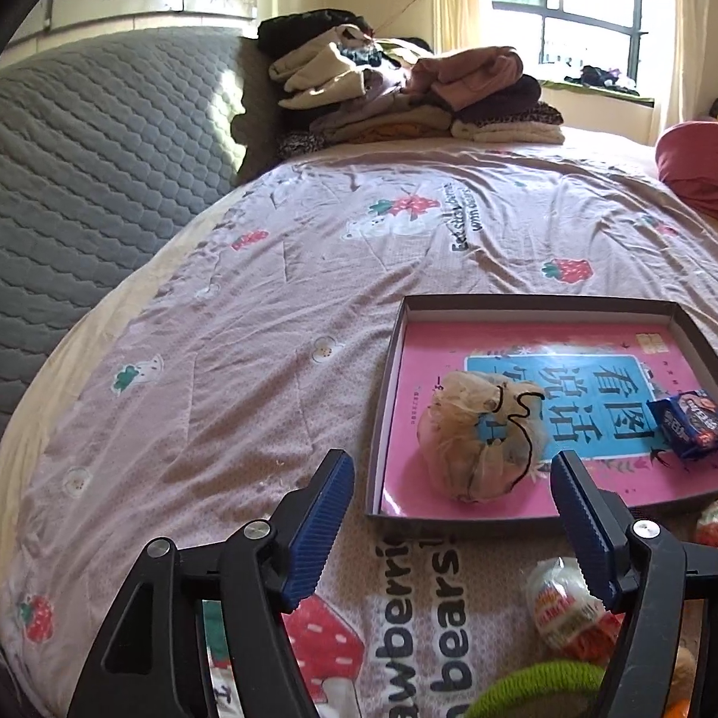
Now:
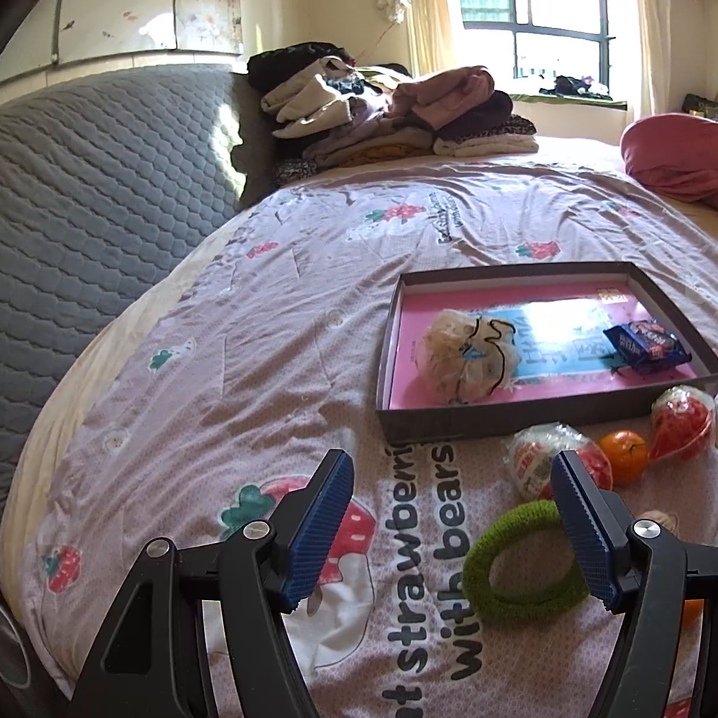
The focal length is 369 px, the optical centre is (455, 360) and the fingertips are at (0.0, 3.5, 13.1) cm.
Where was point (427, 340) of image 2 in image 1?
[434, 409]
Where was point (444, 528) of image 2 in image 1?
[444, 659]
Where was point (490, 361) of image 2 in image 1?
[513, 445]
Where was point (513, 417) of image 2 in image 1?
[536, 529]
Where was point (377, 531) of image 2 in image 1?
[366, 661]
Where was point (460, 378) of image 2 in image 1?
[474, 472]
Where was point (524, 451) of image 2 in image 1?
[550, 600]
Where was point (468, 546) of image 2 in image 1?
[470, 681]
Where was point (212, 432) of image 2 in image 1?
[175, 493]
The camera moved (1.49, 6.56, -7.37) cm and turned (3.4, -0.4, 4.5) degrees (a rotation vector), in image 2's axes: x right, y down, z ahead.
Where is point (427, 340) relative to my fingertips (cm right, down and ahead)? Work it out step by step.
In image 1: (434, 409)
Lens distortion: small
Corrected for the turn = (434, 409) rotated by (-3.4, 0.4, -4.5) degrees = (441, 433)
Disparity in y = 433 - 340 = 93 px
Pixels from centre = 433 - 360 = 73 px
Depth = (focal length × move down - pixels from centre × move ahead) / disparity = (369 × 6.56 - 73 × (-7.37)) / 93 = (2420.64 - (-538.01)) / 93 = 2958.65 / 93 = 31.8 cm
Right of the camera = (x - centre x) × depth / focal length = (427 - 455) × 31.8 / 369 = -2.4 cm
Down from the camera = (y - centre y) × depth / focal length = (340 - 360) × 31.8 / 369 = -1.7 cm
Offset = (right, down, depth) - fingertips = (-2.4, -1.7, 31.8) - (0.0, 3.5, 13.1) = (-2.4, -5.2, 18.7) cm
Would the fingertips close on that exact spot? no
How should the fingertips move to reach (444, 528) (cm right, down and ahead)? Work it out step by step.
In image 1: (444, 659)
Lens distortion: too large to triangulate
Depth by eye ≈ 21.6 cm
Right of the camera ≈ -0.7 cm
Down from the camera ≈ 10.6 cm
Offset = (right, down, depth) - fingertips = (-0.7, 10.6, 21.6) - (0.0, 3.5, 13.1) = (-0.7, 7.1, 8.5) cm
Would the fingertips close on that exact spot? no
